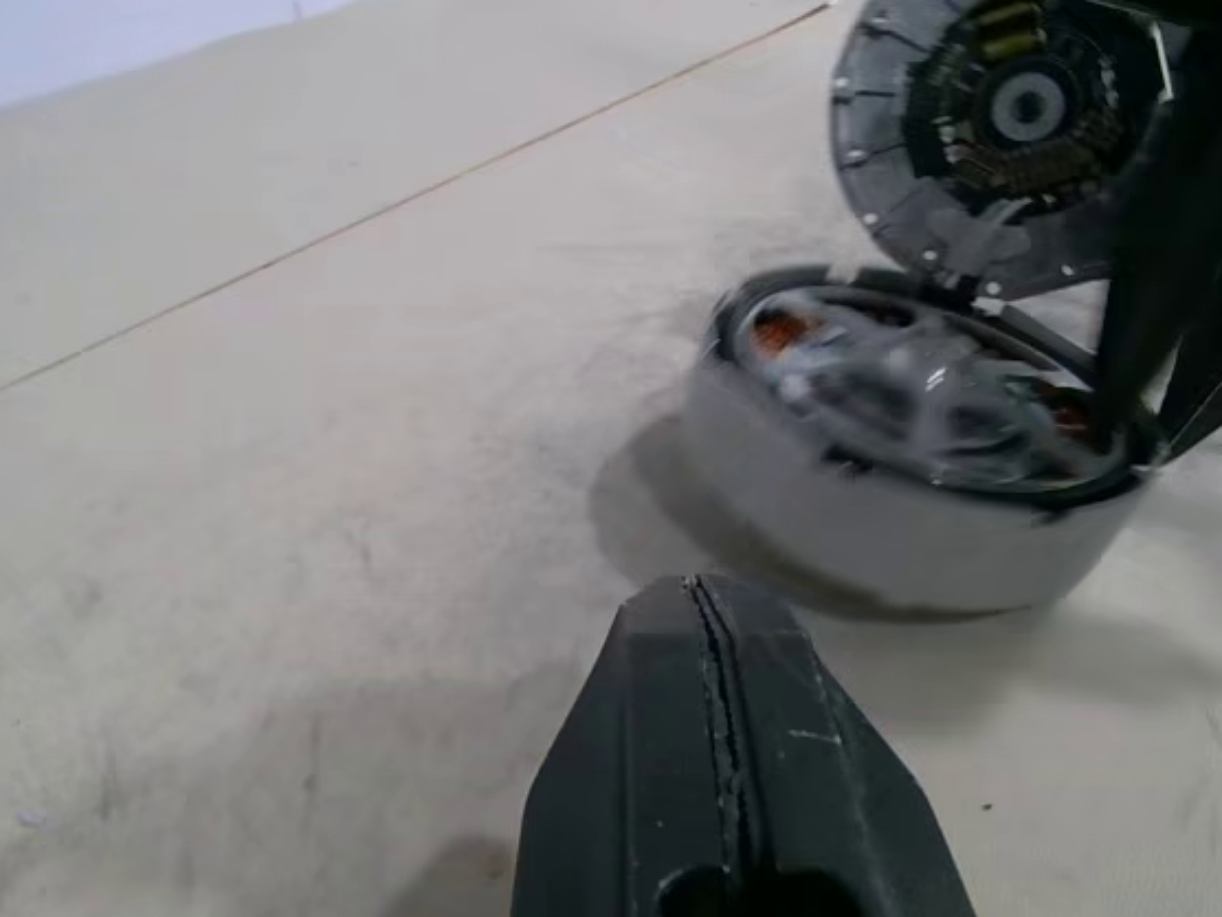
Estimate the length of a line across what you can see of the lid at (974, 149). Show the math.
True size ≈ 5.6 cm
Edges: (834, 149), (1141, 149)
Apparent size = 1141 − 834 = 307 px
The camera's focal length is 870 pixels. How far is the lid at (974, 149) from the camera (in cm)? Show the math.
Distance from the camera = focal length × true size ÷ apparent size = 870 × 5.6 ÷ 307 = 15.9 cm
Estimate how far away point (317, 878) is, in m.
0.123
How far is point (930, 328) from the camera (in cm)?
18.0
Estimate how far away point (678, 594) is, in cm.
8.6
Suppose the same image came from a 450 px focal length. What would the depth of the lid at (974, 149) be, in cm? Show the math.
Distance from the camera = focal length × true size ÷ apparent size = 450 × 5.6 ÷ 307 = 8.2 cm
